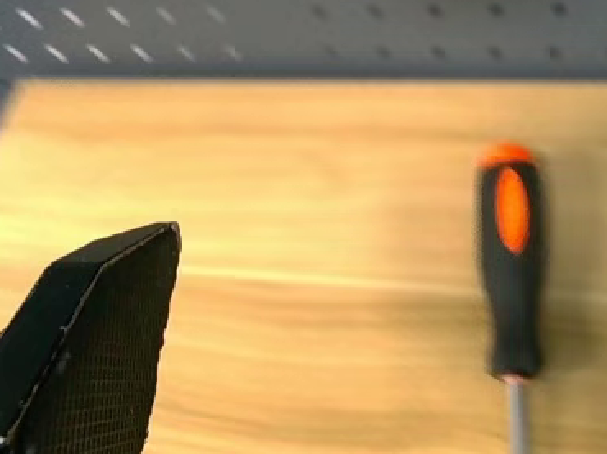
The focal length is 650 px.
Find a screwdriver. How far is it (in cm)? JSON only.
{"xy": [509, 177], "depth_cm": 23.9}
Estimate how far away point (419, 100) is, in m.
0.28
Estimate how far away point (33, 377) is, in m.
0.06
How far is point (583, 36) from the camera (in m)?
0.28
